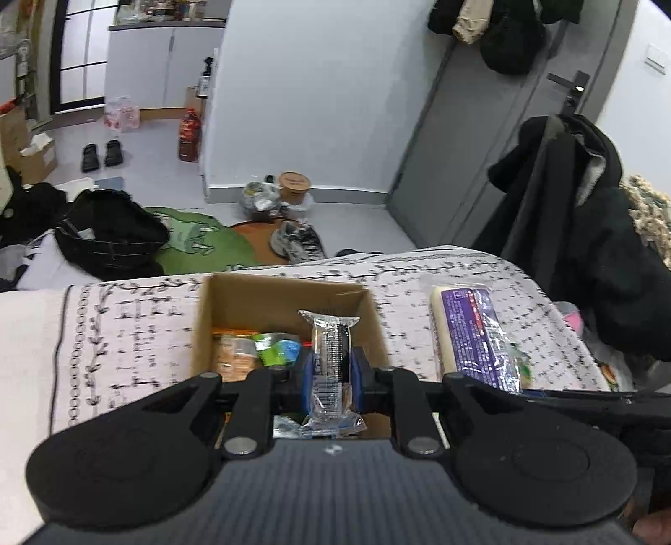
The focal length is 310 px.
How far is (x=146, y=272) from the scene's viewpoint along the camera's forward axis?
849 mm

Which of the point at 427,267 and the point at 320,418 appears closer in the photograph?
the point at 320,418

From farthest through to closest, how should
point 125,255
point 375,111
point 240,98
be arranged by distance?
point 375,111
point 240,98
point 125,255

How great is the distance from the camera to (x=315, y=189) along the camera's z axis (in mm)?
1460

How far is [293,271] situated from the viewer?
42.3cm

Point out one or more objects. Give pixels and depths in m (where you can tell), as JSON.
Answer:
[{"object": "small clear-wrapped snack bar", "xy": [331, 356]}, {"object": "purple packet", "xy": [478, 336], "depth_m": 0.184}, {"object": "open cardboard box", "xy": [285, 298], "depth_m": 0.297}]

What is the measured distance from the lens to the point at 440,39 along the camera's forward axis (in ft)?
3.411

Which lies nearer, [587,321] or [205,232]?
[587,321]

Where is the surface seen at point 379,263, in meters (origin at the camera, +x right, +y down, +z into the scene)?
(0.073, -0.026, 0.484)

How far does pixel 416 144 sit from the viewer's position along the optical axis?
1.414 meters

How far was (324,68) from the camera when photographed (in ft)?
3.452

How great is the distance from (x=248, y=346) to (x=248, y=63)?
3.697ft

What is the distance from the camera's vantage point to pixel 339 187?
1517 mm

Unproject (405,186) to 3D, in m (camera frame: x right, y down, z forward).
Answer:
(0.377, -0.480, 1.527)

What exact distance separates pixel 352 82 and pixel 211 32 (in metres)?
1.335

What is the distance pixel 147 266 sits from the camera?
2.826ft

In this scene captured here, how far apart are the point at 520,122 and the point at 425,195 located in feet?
1.978

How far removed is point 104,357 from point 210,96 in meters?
1.235
